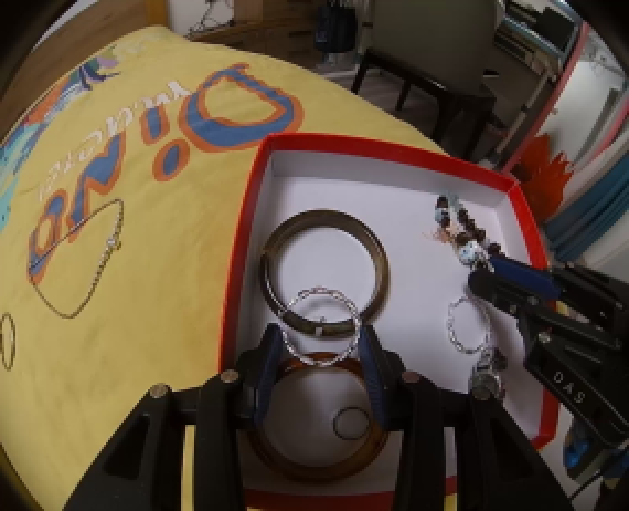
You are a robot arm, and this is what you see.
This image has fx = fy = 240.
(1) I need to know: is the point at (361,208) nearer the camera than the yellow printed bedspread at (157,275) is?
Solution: no
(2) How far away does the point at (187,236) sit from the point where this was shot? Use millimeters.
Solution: 141
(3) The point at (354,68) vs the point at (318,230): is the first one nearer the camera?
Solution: no
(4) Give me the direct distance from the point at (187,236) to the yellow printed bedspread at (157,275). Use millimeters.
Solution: 33
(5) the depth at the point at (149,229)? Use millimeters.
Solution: 140
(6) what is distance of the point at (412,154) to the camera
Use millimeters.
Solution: 142
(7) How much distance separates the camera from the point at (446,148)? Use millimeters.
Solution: 965
